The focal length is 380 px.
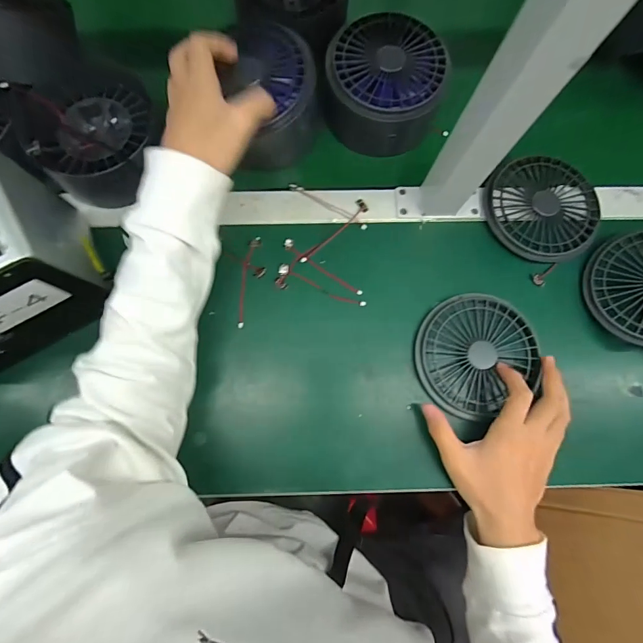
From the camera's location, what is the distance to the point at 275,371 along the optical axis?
0.422 meters

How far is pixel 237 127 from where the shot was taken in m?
0.308

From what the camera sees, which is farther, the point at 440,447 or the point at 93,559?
the point at 440,447

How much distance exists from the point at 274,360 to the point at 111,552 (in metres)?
0.247

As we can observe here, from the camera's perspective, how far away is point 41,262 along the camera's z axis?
0.951ft

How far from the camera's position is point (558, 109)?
601 millimetres

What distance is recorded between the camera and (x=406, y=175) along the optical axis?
1.696 feet

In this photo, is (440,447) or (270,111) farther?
(440,447)

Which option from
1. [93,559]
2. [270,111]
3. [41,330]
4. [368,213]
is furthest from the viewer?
[368,213]

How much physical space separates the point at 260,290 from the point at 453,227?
0.783 ft

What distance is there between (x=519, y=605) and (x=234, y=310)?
1.277 ft

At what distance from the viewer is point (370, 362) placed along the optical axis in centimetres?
42.6

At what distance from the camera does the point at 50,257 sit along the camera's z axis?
0.305 m

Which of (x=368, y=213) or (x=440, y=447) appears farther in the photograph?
(x=368, y=213)

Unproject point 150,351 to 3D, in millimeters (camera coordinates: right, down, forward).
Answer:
(-142, 24, 313)

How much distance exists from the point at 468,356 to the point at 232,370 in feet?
0.837

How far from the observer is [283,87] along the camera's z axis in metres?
0.397

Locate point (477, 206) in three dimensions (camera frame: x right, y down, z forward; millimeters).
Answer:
(185, -137, 452)

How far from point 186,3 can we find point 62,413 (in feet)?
2.908

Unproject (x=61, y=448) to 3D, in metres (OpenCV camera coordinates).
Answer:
(-0.178, 0.087, 0.257)

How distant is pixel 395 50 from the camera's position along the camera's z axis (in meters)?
0.414

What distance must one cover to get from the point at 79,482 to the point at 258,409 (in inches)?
8.48

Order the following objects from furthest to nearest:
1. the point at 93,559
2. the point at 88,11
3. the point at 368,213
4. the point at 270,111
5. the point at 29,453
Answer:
1. the point at 88,11
2. the point at 368,213
3. the point at 270,111
4. the point at 29,453
5. the point at 93,559
